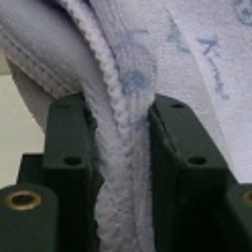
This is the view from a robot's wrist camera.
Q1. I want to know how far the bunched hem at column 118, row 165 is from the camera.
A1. 94 millimetres

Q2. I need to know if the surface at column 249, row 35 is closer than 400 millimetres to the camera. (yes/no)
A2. yes

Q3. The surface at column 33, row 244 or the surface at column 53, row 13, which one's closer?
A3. the surface at column 33, row 244

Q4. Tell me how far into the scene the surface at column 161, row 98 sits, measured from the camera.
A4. 106 millimetres

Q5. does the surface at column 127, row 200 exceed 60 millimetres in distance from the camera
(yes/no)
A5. yes

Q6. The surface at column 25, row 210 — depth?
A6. 68 millimetres

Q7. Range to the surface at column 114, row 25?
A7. 96 millimetres

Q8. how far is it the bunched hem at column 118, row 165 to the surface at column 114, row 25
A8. 30 millimetres

